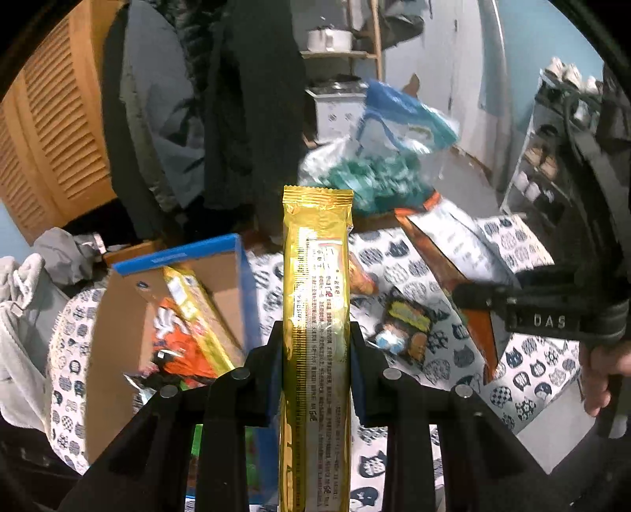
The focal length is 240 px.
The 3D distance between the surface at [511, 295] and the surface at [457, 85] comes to 77 in.
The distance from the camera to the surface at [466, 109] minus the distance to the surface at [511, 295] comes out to 44 in.
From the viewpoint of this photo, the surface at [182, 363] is 10 in away.
